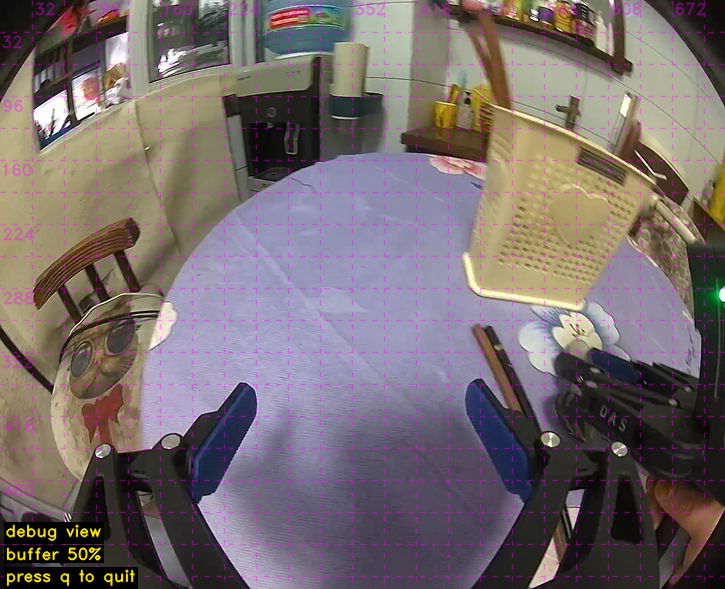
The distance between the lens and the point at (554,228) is 17.0 cm.
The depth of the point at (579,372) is 13.9 cm.
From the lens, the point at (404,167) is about 43.7 cm away.
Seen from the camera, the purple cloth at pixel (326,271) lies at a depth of 24.6 cm.
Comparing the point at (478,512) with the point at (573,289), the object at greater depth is the point at (573,289).
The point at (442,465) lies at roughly 13.5 cm from the camera.
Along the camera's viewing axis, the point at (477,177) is 44.6 cm out.
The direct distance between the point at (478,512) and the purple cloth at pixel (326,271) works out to 22.0 cm.
